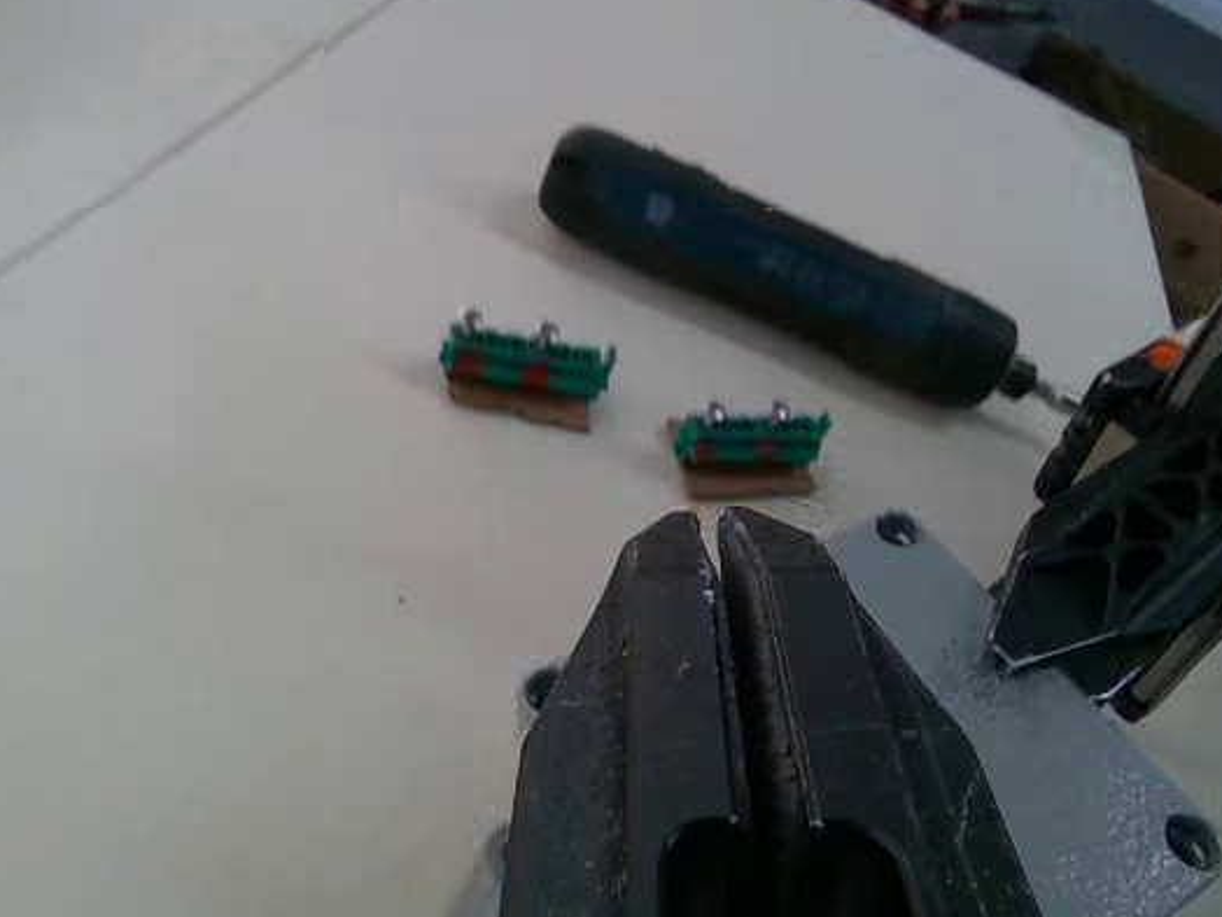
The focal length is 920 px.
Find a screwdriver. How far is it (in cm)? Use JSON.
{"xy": [651, 211], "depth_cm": 29.3}
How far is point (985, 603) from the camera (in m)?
0.17
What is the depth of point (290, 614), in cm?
20.0
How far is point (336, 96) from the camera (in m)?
0.33
